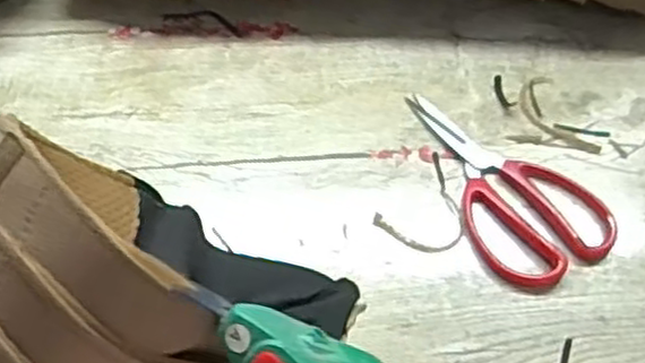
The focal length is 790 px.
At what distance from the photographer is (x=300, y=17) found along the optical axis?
746 millimetres

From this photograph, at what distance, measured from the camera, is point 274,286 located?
0.46 metres

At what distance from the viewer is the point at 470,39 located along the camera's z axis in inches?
30.09

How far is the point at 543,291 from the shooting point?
597mm

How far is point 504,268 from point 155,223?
0.905ft

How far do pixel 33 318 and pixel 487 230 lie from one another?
411mm

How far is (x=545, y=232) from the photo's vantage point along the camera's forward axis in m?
0.62

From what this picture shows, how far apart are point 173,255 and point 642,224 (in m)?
0.38

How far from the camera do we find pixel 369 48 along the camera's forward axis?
0.74m

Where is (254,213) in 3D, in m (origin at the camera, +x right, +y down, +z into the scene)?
(-0.054, 0.024, 0.603)

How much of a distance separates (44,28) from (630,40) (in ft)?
1.79

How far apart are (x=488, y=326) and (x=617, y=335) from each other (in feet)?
0.28

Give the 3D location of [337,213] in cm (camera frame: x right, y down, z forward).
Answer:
(0.9, 2.4, 61.3)

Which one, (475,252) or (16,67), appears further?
(16,67)

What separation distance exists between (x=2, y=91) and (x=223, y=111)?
0.20m

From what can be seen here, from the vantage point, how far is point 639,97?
0.73 meters

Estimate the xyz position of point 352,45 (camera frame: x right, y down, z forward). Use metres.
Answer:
(0.025, -0.126, 0.736)

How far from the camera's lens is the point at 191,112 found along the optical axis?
0.66 m

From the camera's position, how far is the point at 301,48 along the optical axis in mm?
727
